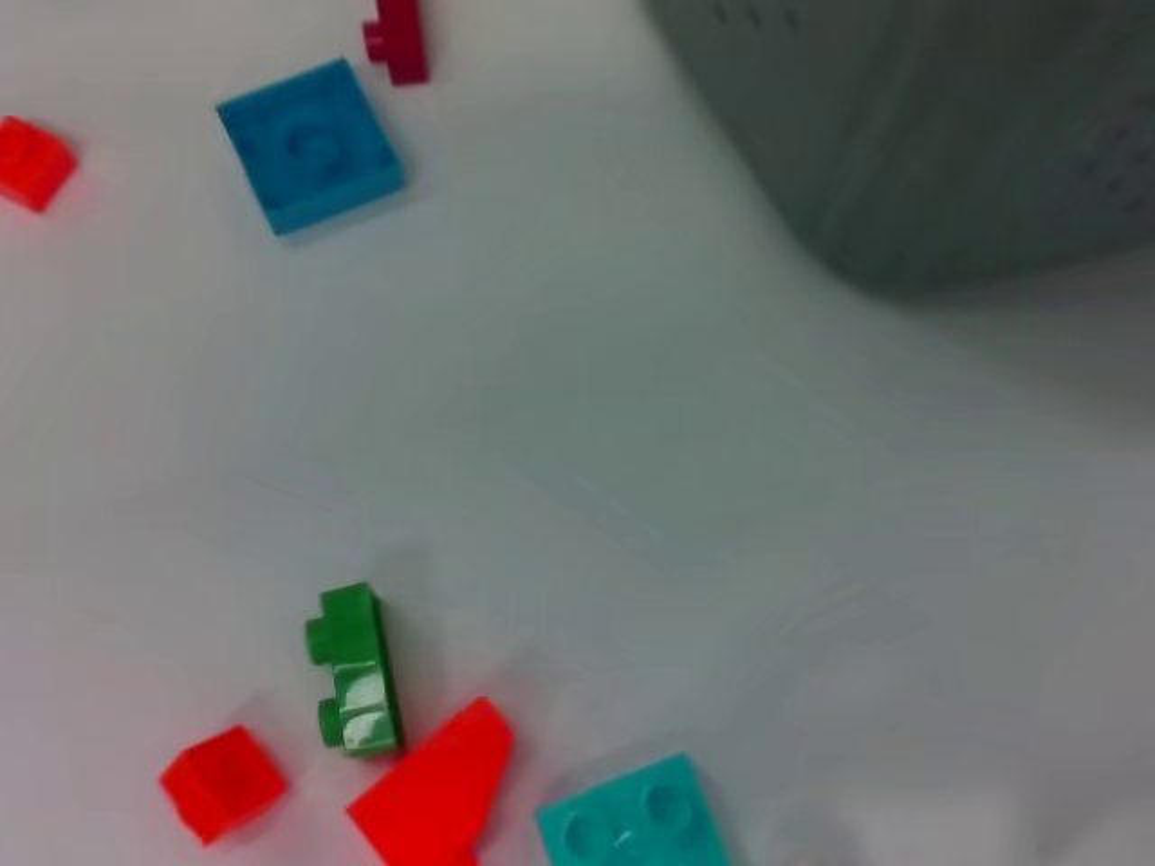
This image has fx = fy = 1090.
<question>Estimate the blue block at <311, 145>'s real width, not how big it looks in the image. Report lengths in cm.</question>
<answer>3.2</answer>
<question>hey which is further back, the blue block at <311, 145> or the red wedge at <434, 794></question>
<answer>blue block</answer>
<question>Tell me how far into the scene the teal block at <632, 827> sits, measured from the camera. Report lengths in cm.</question>
<answer>20.3</answer>
